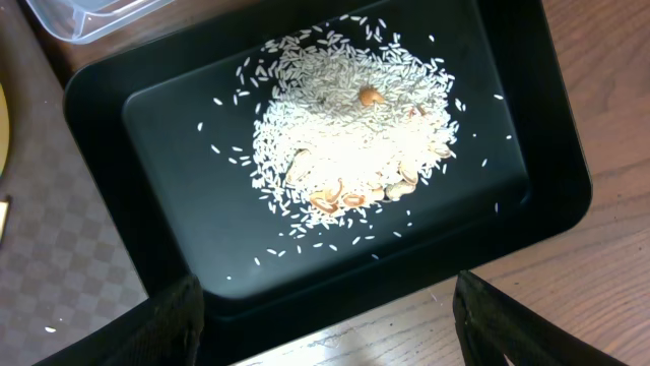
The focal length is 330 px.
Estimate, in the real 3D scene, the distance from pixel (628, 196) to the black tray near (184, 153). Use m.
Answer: It's about 0.325 meters.
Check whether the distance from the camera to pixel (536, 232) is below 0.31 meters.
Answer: yes
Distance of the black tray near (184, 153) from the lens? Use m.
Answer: Somewhere near 0.218 meters.
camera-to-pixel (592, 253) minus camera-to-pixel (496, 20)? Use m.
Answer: 0.035 meters behind.
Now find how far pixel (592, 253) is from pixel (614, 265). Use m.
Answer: Close to 0.022 meters.
